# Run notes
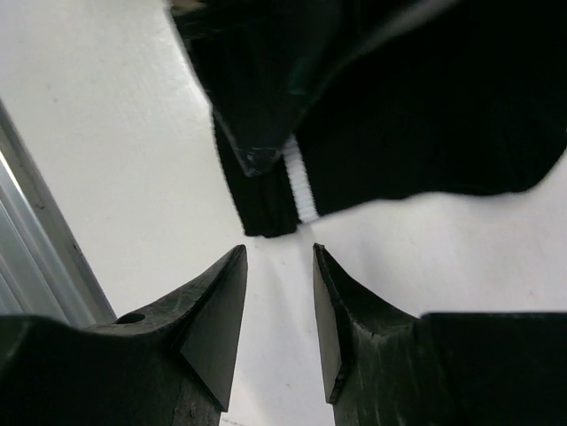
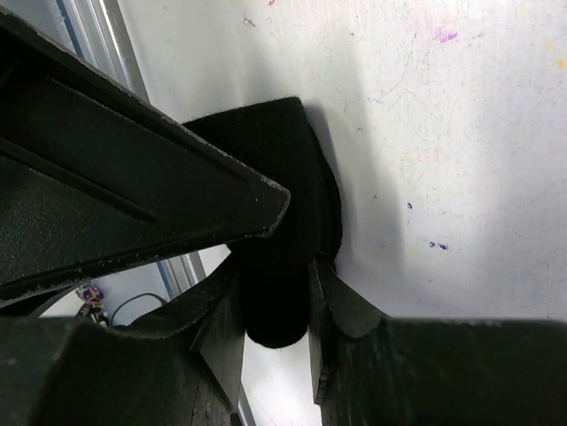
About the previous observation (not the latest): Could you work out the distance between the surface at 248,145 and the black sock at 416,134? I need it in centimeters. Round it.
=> Looks like 9 cm.
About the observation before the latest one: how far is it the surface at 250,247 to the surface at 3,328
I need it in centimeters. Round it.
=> Just about 18 cm.
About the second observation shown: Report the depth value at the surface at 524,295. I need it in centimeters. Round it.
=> 10 cm.
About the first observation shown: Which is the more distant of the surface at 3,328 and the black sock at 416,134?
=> I'd go with the black sock at 416,134.
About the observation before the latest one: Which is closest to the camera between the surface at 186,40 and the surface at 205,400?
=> The surface at 205,400 is in front.
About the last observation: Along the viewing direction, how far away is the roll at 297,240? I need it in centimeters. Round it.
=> 13 cm from the camera.
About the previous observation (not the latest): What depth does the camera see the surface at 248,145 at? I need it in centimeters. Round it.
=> Roughly 17 cm.
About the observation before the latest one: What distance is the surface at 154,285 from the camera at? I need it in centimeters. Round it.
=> Maybe 23 cm.
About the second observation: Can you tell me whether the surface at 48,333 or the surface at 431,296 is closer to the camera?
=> Looks like the surface at 48,333.
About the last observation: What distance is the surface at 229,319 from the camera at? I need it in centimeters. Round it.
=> I'd estimate 10 cm.
